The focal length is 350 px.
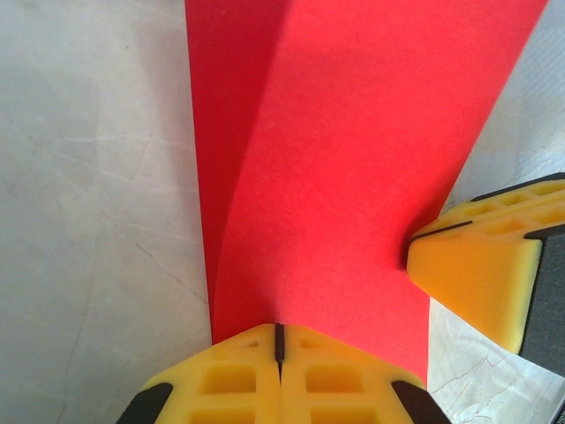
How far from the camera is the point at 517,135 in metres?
0.17

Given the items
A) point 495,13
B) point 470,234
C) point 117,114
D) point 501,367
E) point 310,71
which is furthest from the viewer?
point 501,367

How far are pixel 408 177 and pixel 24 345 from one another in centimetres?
11.2

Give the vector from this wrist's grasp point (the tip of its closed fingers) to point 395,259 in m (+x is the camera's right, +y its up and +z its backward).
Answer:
(0.041, 0.019, -0.030)

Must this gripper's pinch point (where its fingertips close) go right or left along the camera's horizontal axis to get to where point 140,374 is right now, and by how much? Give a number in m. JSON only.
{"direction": "left", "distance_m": 0.030}

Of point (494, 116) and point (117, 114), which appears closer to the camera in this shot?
point (117, 114)

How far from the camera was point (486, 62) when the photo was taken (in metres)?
0.14

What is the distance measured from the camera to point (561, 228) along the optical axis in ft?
0.30

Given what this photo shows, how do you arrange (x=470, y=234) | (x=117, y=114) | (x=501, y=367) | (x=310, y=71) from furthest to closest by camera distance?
(x=501, y=367)
(x=470, y=234)
(x=310, y=71)
(x=117, y=114)

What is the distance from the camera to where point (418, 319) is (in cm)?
14.0

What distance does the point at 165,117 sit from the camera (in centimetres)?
6.8

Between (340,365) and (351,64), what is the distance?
0.246 ft

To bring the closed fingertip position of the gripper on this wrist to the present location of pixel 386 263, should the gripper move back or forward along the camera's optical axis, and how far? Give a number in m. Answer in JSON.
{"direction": "forward", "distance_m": 0.026}

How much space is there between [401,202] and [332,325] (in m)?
0.05

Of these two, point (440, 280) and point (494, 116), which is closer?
point (440, 280)

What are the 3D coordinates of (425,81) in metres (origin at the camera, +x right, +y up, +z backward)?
(0.049, 0.044, -0.114)

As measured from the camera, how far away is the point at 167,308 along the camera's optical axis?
2.95 inches

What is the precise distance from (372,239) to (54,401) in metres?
0.09

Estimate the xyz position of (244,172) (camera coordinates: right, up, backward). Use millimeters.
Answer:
(-8, 9, -79)

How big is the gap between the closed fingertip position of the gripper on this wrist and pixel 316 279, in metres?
0.02

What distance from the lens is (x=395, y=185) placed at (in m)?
0.12

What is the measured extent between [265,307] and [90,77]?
0.06m

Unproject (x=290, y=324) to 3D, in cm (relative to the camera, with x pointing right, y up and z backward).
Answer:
(0.3, -2.9, -8.9)

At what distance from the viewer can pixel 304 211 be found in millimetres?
92

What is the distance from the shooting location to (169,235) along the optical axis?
0.07 metres

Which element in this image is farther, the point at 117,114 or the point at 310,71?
the point at 310,71

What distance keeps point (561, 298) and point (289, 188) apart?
0.258 ft
